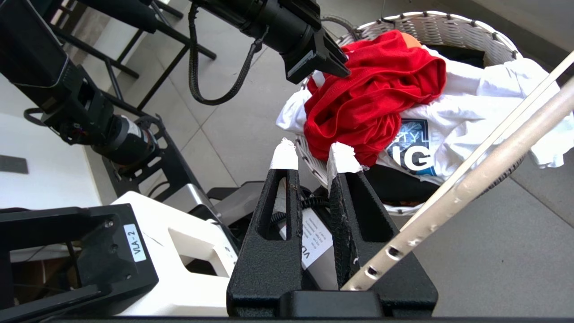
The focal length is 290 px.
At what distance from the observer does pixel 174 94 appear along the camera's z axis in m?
1.36

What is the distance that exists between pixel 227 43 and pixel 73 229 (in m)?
1.11

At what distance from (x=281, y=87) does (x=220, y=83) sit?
310mm

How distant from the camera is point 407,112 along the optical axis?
45.2cm

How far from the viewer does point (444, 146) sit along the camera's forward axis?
1.401 ft

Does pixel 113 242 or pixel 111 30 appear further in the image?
pixel 111 30

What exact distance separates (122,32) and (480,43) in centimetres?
147.3

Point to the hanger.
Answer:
(449,201)

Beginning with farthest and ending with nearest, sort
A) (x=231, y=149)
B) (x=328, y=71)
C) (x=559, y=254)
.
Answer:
1. (x=231, y=149)
2. (x=559, y=254)
3. (x=328, y=71)

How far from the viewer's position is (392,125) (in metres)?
0.44

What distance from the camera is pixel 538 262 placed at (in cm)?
61.3

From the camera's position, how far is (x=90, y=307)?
8.96 inches

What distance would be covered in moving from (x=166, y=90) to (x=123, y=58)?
277 mm

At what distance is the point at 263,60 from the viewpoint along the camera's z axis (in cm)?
110.6

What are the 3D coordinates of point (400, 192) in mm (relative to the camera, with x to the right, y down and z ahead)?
(179, 48, 468)

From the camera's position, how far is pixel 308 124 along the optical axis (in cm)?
43.3

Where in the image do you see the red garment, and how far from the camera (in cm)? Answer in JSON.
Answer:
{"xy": [372, 89], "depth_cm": 41.3}

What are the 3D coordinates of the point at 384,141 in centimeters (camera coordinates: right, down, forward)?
(14.8, -3.1, 45.2)

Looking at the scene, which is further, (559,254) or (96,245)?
(559,254)
